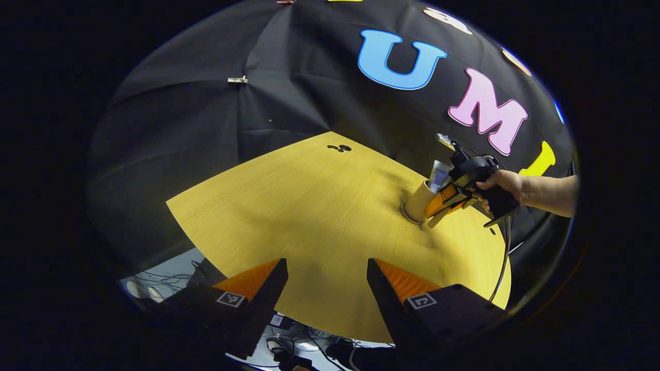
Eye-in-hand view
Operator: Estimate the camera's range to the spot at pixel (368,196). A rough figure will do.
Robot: Depth: 17in.
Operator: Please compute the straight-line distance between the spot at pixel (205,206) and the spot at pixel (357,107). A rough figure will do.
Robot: I get 26in.
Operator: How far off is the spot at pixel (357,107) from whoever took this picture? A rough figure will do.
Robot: Its depth is about 24in.
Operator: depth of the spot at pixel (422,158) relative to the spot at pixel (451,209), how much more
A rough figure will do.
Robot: Depth difference is 13in.
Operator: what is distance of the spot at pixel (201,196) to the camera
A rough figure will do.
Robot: Maybe 10in.
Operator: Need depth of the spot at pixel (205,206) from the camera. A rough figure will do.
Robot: Maybe 10in.
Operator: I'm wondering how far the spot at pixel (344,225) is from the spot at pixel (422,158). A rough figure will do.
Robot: ~22in
